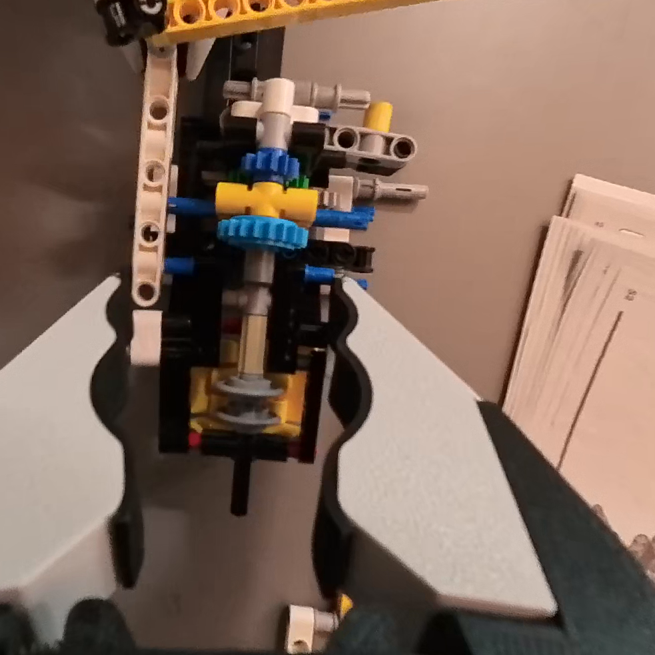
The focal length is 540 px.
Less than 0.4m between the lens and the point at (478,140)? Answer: Yes.
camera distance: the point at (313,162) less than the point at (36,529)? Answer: No.
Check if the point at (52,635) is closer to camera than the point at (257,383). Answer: Yes.
